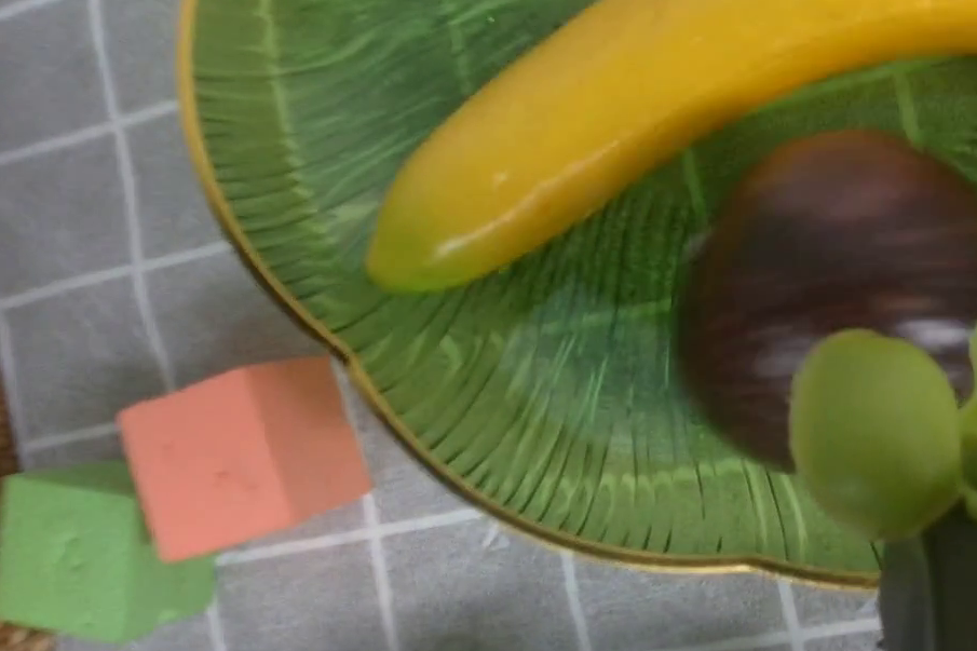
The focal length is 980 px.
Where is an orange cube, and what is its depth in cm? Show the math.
Pixel: (242, 448)
Edge pixels: (216, 377), (269, 532)
Apparent span = √((269 − 216)² + (532 − 377)²) = 164 px
Real span ≈ 3.8 cm
Distance = focal length × real span ÷ apparent span = 980 × 3.8 ÷ 164 = 22.7 cm
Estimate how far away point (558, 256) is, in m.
0.230
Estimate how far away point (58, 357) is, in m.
0.281
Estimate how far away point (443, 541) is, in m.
0.253
